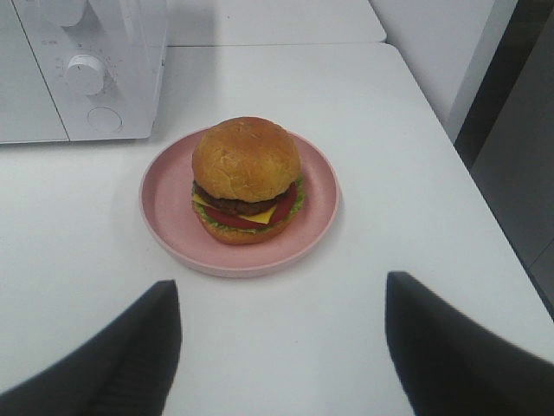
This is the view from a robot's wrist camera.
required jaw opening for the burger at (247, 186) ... 0.108 meters
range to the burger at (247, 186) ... 0.377 meters
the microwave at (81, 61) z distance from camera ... 0.422 meters
